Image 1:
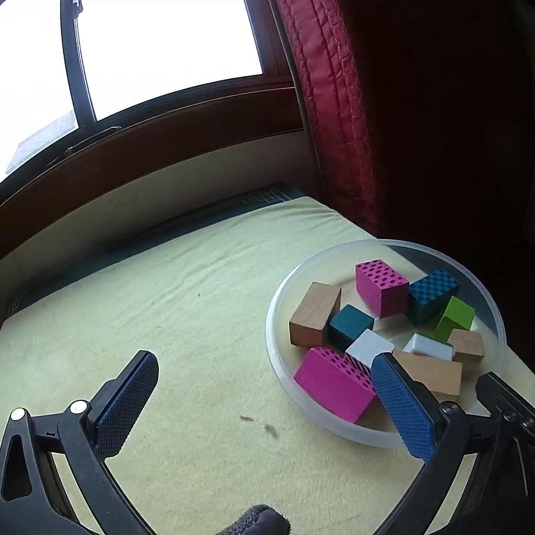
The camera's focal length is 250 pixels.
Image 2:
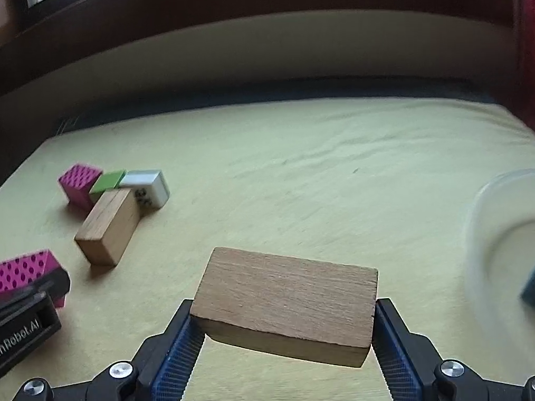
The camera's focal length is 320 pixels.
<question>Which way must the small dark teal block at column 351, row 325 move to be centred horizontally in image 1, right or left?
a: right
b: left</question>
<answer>b</answer>
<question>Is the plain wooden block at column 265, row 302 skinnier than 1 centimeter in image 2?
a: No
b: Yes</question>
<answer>a</answer>
